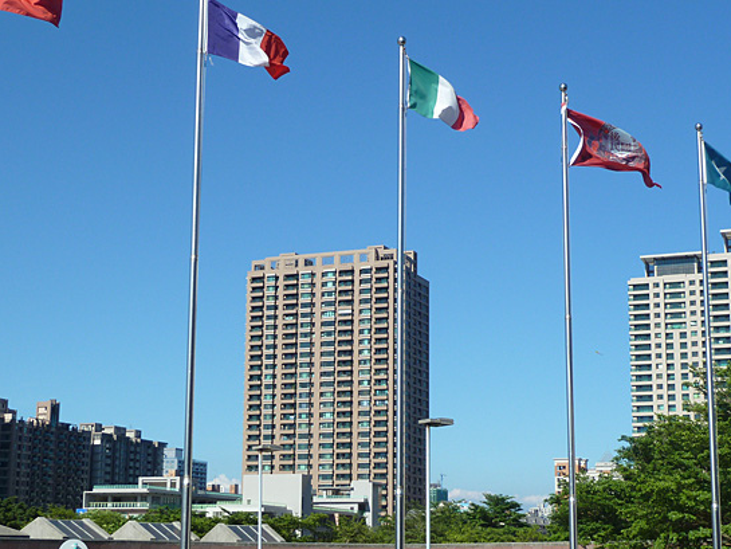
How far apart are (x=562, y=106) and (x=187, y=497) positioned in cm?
1422

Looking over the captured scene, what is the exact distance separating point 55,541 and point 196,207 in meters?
28.6

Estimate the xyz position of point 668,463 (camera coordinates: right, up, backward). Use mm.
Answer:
(13910, -8677, -48176)

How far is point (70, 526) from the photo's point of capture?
167ft

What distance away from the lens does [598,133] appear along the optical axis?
27135mm

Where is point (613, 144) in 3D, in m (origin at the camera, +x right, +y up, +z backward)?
(6.46, 3.39, -27.35)

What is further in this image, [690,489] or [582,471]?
[582,471]

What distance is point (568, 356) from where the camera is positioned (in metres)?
26.0

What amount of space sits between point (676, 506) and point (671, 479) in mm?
1049

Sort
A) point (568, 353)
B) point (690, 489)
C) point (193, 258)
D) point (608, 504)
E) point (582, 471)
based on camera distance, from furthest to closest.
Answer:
point (582, 471)
point (608, 504)
point (690, 489)
point (568, 353)
point (193, 258)

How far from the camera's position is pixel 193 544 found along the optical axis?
5419 cm

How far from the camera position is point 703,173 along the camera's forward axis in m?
28.9

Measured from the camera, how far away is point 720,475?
40240mm

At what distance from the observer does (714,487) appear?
1059 inches

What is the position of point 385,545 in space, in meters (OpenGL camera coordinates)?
(1.15, -15.46, -60.00)

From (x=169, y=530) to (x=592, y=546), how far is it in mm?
25138

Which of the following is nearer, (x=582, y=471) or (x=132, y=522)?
(x=132, y=522)

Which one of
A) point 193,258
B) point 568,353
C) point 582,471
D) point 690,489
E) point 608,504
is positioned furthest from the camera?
point 582,471

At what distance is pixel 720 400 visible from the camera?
154 feet

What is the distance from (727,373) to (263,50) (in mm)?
30182

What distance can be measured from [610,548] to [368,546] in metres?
17.9

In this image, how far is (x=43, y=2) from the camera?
1900 centimetres
